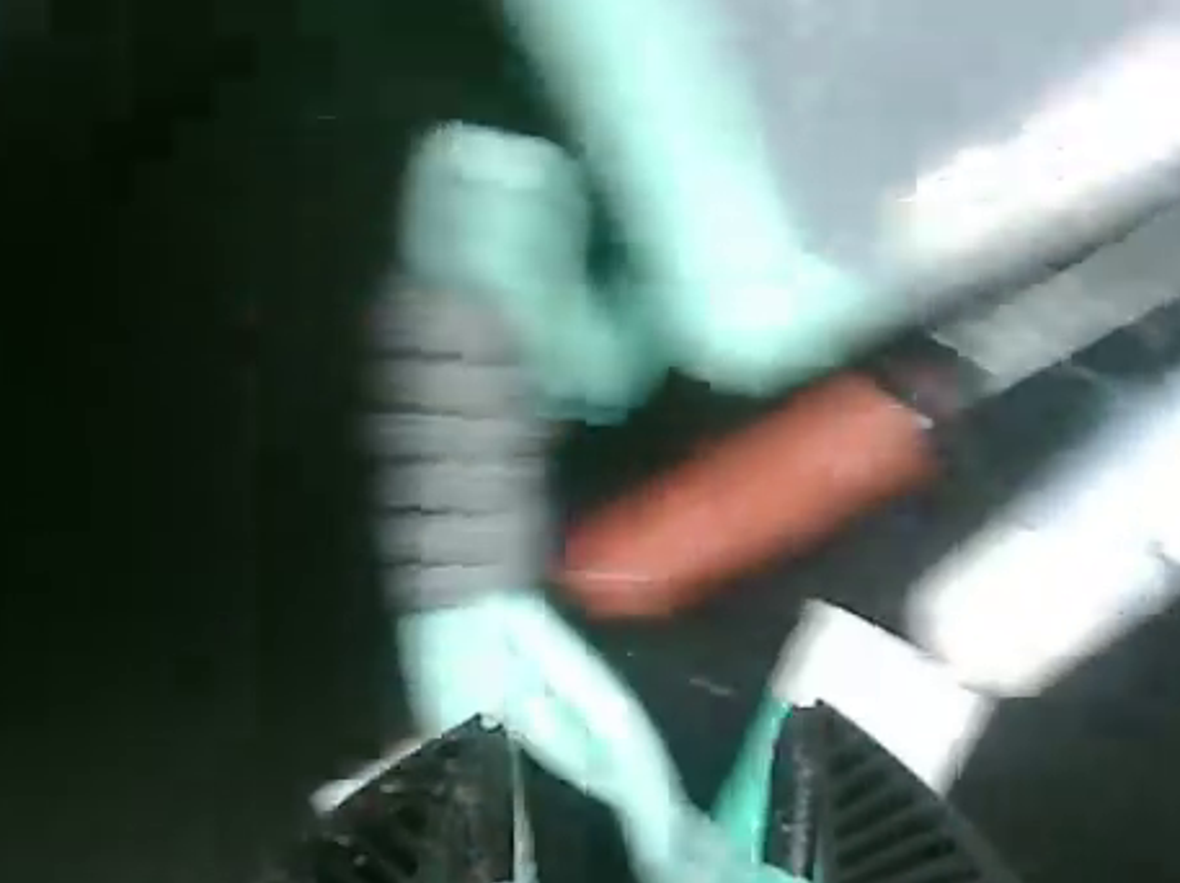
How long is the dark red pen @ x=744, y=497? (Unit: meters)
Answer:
~0.049 m
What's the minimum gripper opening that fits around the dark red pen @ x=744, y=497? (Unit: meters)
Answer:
~0.017 m
